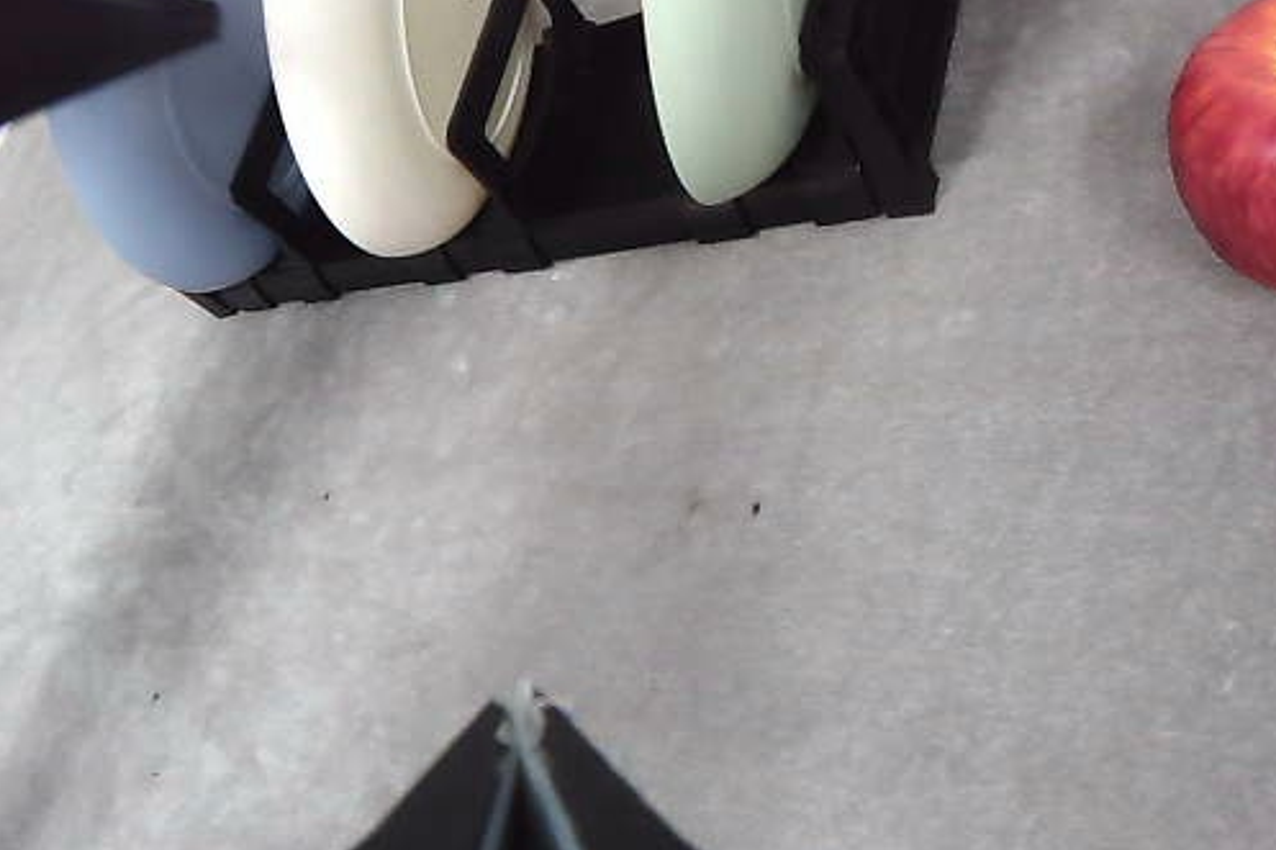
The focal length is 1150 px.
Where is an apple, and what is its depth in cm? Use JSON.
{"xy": [1251, 106], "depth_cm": 27.6}
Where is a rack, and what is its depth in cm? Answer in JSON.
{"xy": [584, 186], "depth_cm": 49.4}
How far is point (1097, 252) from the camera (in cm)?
35.4
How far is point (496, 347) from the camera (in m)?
0.499
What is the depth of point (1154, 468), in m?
0.318
